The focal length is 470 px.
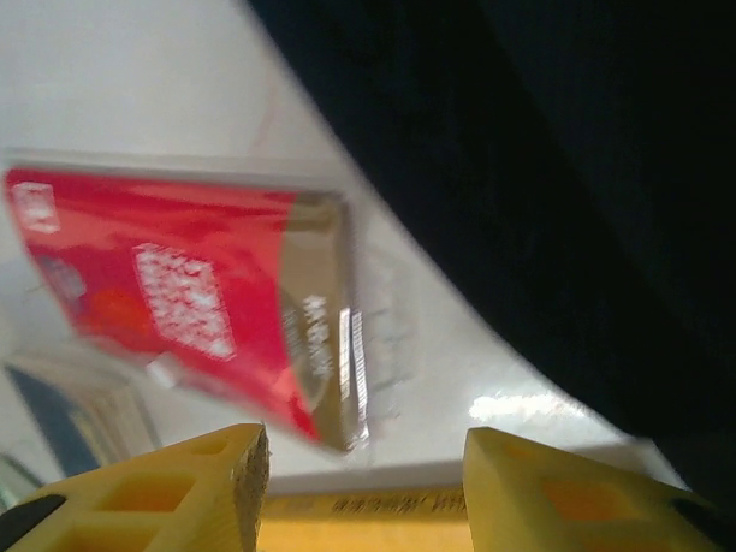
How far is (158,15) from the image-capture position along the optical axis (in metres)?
0.120

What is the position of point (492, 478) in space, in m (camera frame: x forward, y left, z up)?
(0.076, -0.020, -0.033)

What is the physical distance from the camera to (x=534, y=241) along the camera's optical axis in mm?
89

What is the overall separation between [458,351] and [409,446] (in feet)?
0.129

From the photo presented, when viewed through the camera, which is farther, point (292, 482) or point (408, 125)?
point (292, 482)

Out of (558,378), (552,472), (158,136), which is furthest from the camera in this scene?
(158,136)

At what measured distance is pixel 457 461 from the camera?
0.128m

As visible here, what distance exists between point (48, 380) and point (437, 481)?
0.207 m

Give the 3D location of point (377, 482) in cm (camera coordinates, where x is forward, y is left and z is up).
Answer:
(15.0, -0.3, -6.6)

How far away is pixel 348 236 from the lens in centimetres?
11.6

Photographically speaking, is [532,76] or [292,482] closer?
[532,76]

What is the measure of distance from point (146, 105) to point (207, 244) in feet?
0.144

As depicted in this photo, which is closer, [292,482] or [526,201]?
[526,201]

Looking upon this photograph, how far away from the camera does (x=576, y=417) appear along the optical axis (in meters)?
0.104

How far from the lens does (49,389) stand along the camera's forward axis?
23.6 cm

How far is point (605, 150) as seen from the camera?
0.253ft

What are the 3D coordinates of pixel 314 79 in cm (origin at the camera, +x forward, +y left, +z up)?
(10.0, 1.1, 4.2)

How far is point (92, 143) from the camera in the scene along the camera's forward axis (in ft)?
0.511

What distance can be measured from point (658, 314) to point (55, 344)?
10.53 inches

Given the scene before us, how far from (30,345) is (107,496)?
0.252 m

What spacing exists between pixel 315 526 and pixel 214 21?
0.510ft

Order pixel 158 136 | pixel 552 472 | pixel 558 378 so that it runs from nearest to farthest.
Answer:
pixel 552 472
pixel 558 378
pixel 158 136

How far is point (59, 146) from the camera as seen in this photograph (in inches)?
6.55
